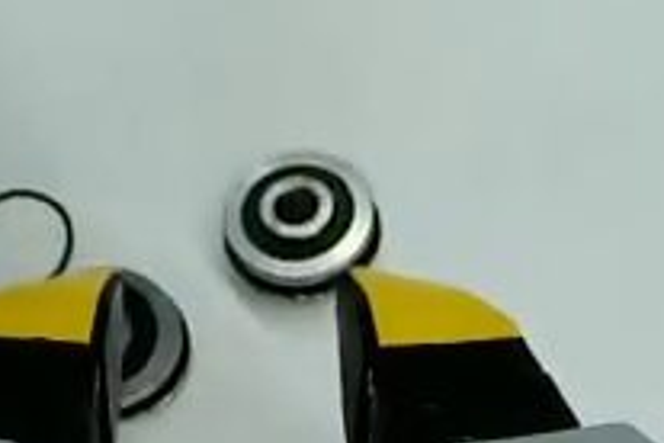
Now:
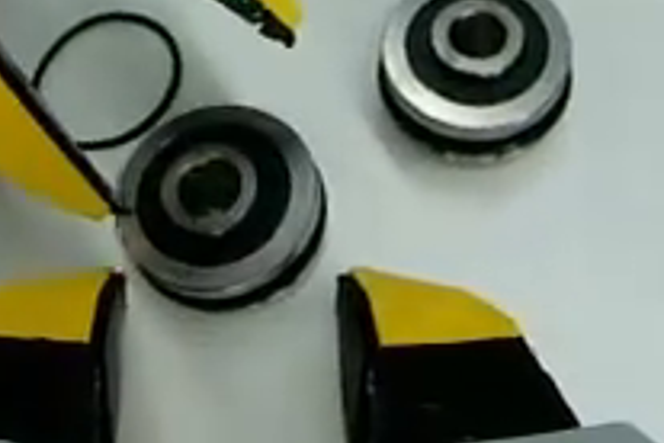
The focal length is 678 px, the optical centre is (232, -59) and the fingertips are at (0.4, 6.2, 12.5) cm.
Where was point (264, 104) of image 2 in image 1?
[139, 265]
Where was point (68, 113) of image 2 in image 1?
out of view
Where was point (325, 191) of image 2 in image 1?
[188, 329]
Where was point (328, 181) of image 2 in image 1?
[194, 319]
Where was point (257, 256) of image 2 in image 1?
[138, 377]
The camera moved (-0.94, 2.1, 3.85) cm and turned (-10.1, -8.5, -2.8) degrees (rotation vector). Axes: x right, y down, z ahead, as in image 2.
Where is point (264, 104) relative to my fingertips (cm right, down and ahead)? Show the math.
Match in image 1: (139, 265)
Lens distortion: too large to triangulate
Estimated depth ≈ 16.0 cm
Right of the camera = (x - centre x) * depth / focal length = (264 - 232) * 16.0 / 678 = 0.8 cm
Down from the camera = (y - centre y) * depth / focal length = (104 - (-59)) * 16.0 / 678 = 3.8 cm
Offset = (right, down, depth) - fingertips = (0.8, 3.8, 16.0) - (0.4, 6.2, 12.5) = (0.4, -2.4, 3.5) cm
Is that point where the fingertips would close? no
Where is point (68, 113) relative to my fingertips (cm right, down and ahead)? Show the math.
Match in image 1: out of view, so can't triangulate
Estimated depth ≈ 17.1 cm
Right of the camera ≈ -4.3 cm
Down from the camera ≈ 4.5 cm
Offset = (right, down, depth) - fingertips = (-4.3, 4.5, 17.1) - (0.4, 6.2, 12.5) = (-4.7, -1.7, 4.6) cm
Is that point where the fingertips would close? no
